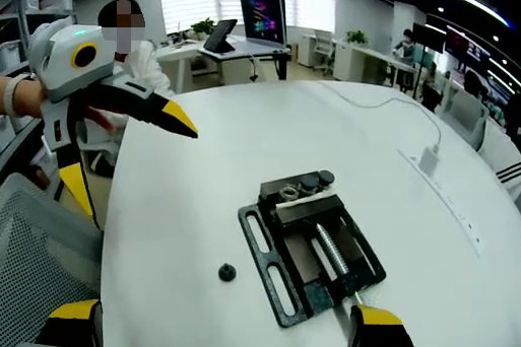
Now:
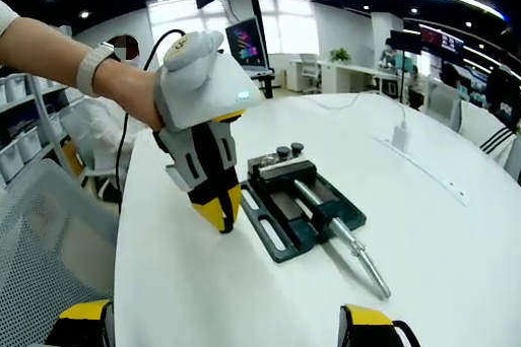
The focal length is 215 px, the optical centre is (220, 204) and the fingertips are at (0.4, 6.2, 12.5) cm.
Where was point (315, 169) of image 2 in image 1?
[341, 207]
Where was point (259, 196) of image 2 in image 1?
[270, 232]
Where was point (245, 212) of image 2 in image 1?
[252, 255]
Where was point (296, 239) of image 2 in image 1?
[307, 306]
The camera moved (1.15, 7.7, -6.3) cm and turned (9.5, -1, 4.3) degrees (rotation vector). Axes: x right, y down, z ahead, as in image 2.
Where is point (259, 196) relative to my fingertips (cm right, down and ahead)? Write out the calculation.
Same point in image 1: (270, 232)
Lens distortion: small
With the camera's turn undone = (270, 232) rotated by (-9.5, 1, -4.3) degrees = (279, 265)
Parallax in y = 265 − 196 = 69 px
Pixels from centre = 265 − 204 = 61 px
Depth = (focal length × move down − pixels from centre × move ahead) ÷ parallax = (215 × 7.7 − 61 × (-6.3)) ÷ 69 = (1655.5 − (-384.3)) ÷ 69 = 2039.8 ÷ 69 = 29.6 cm
Right of the camera = (x − centre x) × depth ÷ focal length = (259 − 220) × 29.6 ÷ 215 = 5.4 cm
Down from the camera = (y − centre y) × depth ÷ focal length = (196 − 204) × 29.6 ÷ 215 = -1.1 cm
Offset = (right, down, depth) − fingertips = (5.4, -1.1, 29.6) − (0.4, 6.2, 12.5) = (5.0, -7.3, 17.1) cm
If I closed now, would that point be between the fingertips? no
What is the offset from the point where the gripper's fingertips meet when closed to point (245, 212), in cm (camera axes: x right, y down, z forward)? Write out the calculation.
Same point in image 1: (252, 255)
Lens distortion: small
With the camera's turn undone = (252, 255) rotated by (-9.5, 1, -4.3) degrees = (263, 292)
Parallax in y = 292 − 212 = 80 px
Pixels from centre = 292 − 204 = 88 px
Depth = (focal length × move down − pixels from centre × move ahead) ÷ parallax = (215 × 7.7 − 88 × (-6.3)) ÷ 80 = (1655.5 − (-554.4)) ÷ 80 = 2209.9 ÷ 80 = 27.6 cm
Right of the camera = (x − centre x) × depth ÷ focal length = (245 − 220) × 27.6 ÷ 215 = 3.2 cm
Down from the camera = (y − centre y) × depth ÷ focal length = (212 − 204) × 27.6 ÷ 215 = 1.0 cm
Offset = (right, down, depth) − fingertips = (3.2, 1.0, 27.6) − (0.4, 6.2, 12.5) = (2.8, -5.2, 15.1) cm
If I closed now, would that point be between the fingertips? no
